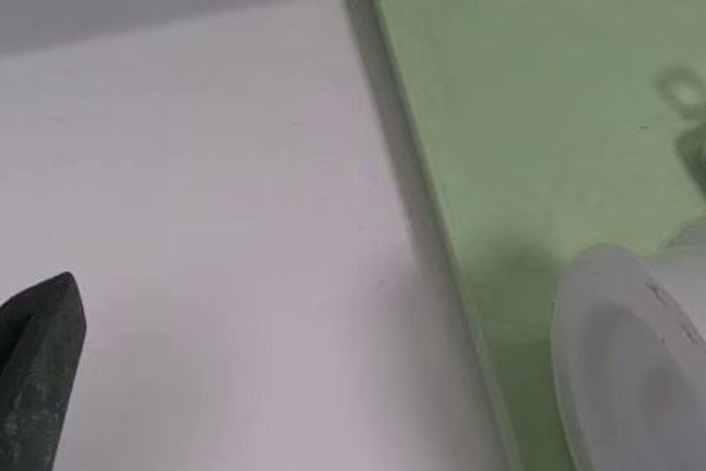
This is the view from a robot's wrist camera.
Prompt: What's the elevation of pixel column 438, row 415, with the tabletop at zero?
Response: 0.0 cm.

